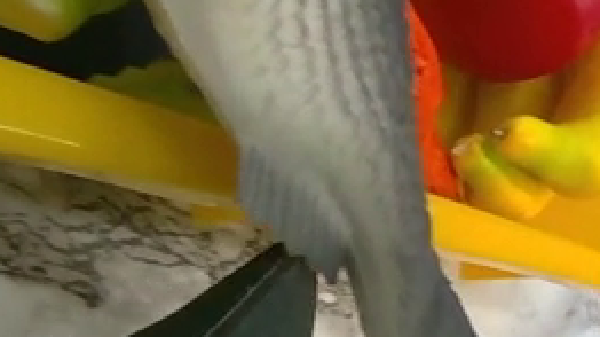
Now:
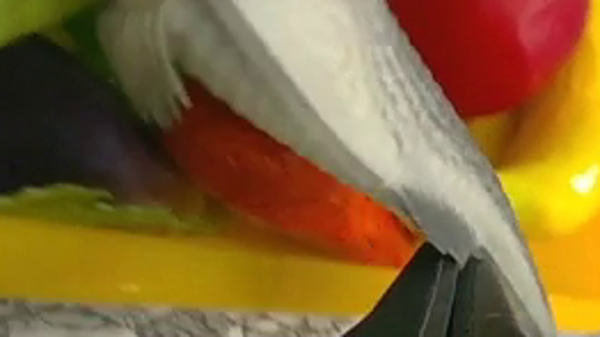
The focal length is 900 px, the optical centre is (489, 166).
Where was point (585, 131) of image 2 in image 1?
out of view
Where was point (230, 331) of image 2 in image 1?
hidden
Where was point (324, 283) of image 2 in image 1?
hidden
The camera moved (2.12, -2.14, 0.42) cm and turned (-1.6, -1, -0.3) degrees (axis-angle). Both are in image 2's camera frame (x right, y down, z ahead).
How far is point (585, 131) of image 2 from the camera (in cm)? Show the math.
Same point in image 1: out of view, so can't triangulate
Depth by eye ≈ 29.7 cm
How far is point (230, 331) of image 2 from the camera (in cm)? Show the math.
Same point in image 1: hidden, so can't triangulate
Depth by eye ≈ 25.0 cm
